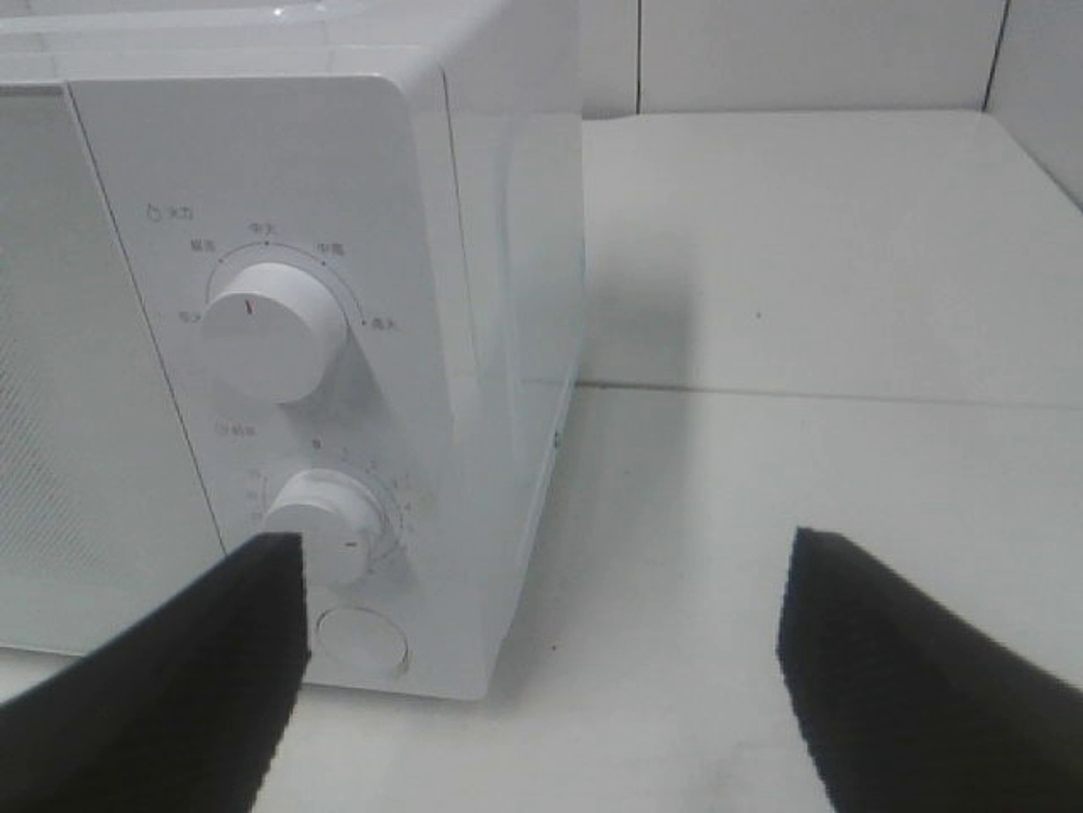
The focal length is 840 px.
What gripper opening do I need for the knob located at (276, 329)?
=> Something like 3.5 cm.
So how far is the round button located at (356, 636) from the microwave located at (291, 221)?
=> Roughly 16.6 cm in a straight line.
